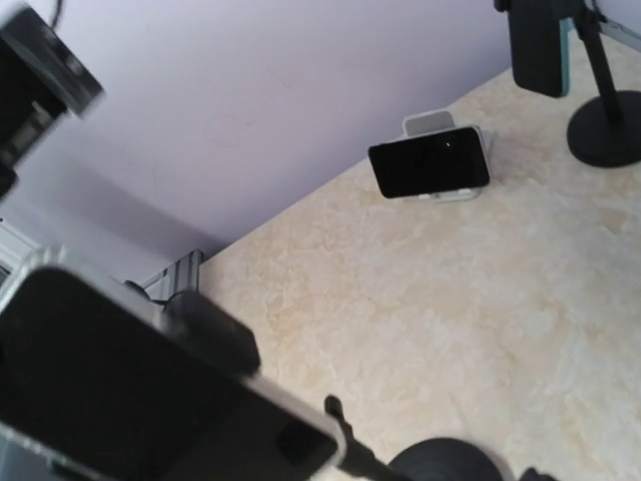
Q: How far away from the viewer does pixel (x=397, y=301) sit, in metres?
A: 0.540 metres.
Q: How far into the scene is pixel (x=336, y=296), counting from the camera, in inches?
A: 23.6 inches.
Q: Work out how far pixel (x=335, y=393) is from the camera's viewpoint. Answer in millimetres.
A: 506 millimetres.
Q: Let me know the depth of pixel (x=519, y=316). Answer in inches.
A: 17.4 inches.
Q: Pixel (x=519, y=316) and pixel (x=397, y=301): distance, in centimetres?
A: 13.8 centimetres.
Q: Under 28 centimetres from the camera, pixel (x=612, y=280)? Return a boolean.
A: False
